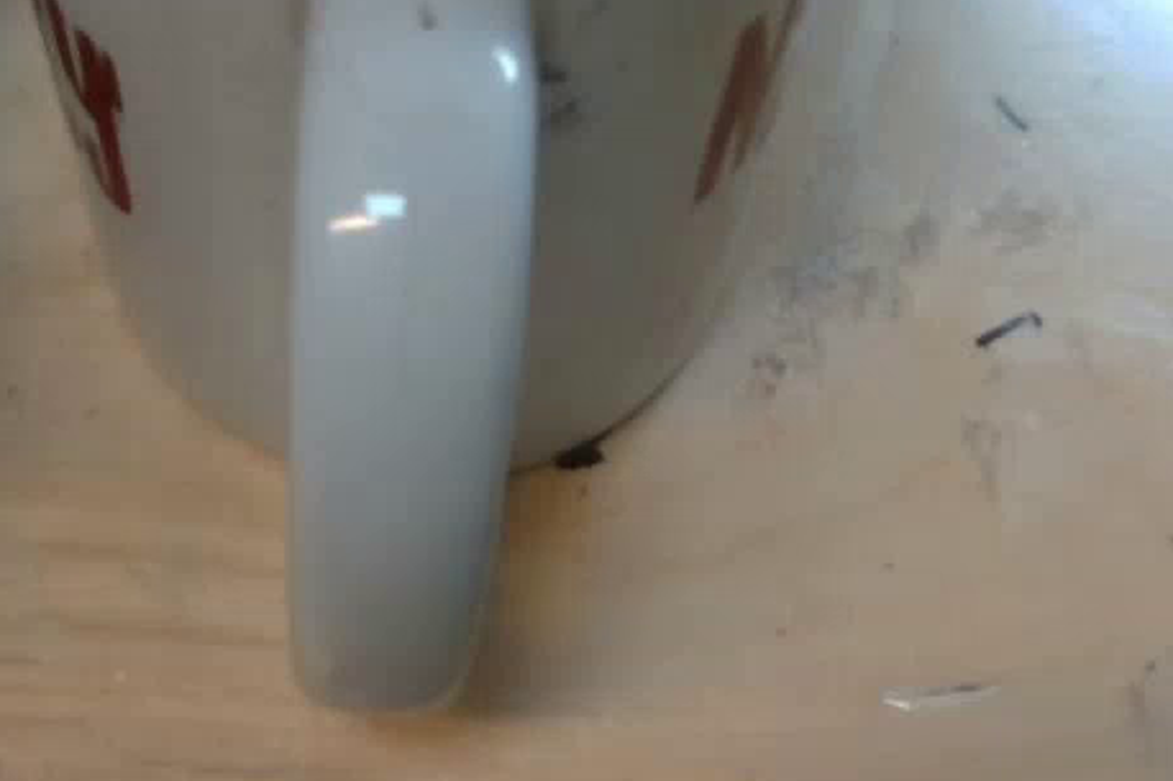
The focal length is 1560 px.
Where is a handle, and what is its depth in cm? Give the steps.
Location: (405, 334)
Edges: (293, 324), (524, 331)
Apparent size = sqrt((524 - 293)**2 + (331 - 324)**2) = 231 px
Actual size ~ 1.7 cm
Depth = focal length * actual size / apparent size = 1560 * 1.7 / 231 = 11.5 cm
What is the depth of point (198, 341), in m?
0.180
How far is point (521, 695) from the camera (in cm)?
18.3
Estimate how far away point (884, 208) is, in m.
0.217
